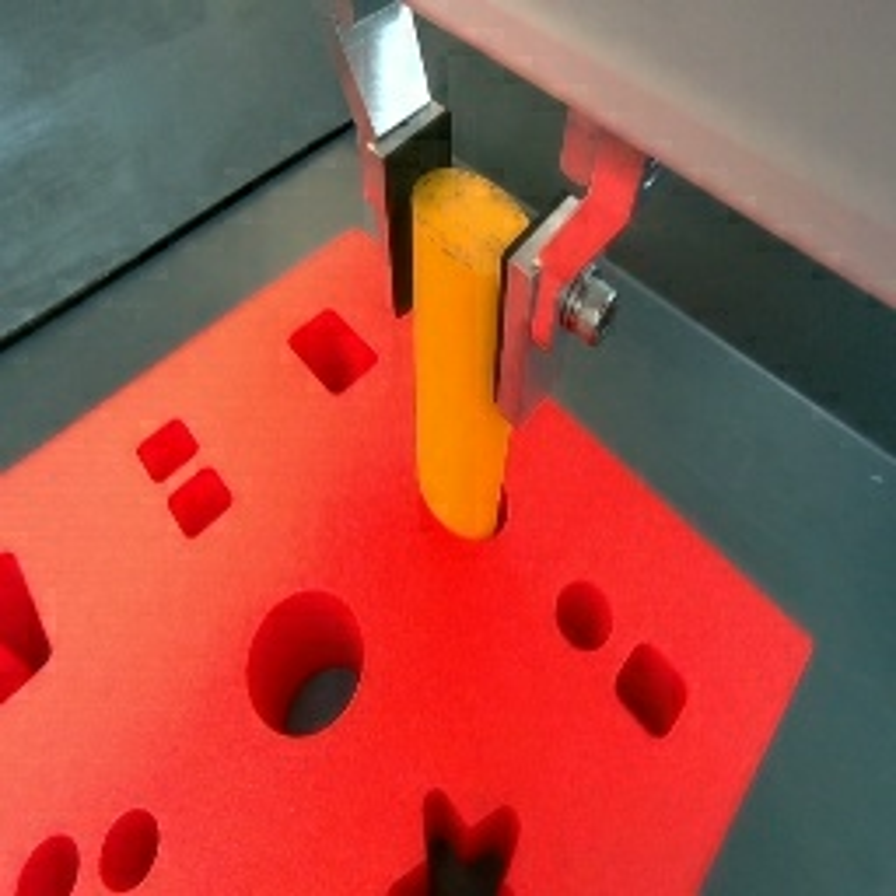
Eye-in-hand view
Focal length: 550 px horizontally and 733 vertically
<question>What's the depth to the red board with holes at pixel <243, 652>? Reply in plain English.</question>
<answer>Roughly 16.7 centimetres.</answer>
